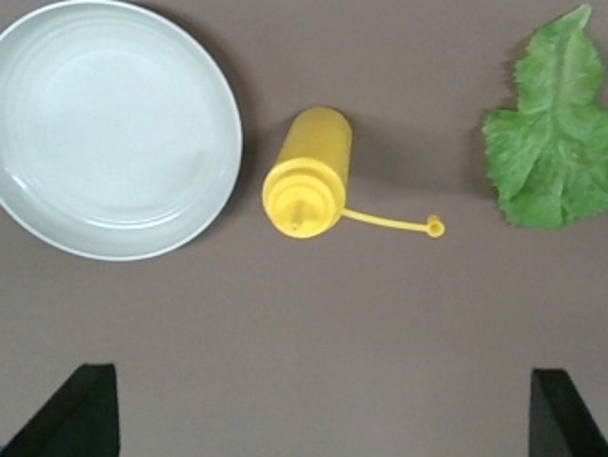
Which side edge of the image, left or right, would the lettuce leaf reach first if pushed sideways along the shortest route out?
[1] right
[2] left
1
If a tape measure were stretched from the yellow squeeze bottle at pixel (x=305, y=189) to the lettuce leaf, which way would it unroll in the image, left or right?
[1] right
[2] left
1
